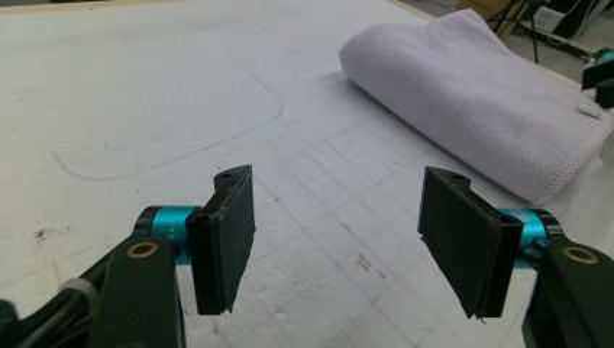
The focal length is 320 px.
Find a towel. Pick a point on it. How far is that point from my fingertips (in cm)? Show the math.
Where the fingertips would meet: pixel (334, 194), depth ≈ 11.4 cm
Towel: pixel (480, 94), depth ≈ 21.6 cm
Ahead = object depth - fingertip depth = 21.6 - 11.4 = 10.2 cm
Right of the fingertips ≈ 11.0 cm
Down from the fingertips ≈ -6.2 cm
Distance = √(ahead² + right² + down²) = √(10.2² + 11.0² + (-6.2)²) = 16.2 cm
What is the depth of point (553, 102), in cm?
23.8
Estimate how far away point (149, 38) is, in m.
0.277
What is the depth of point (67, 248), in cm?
13.4
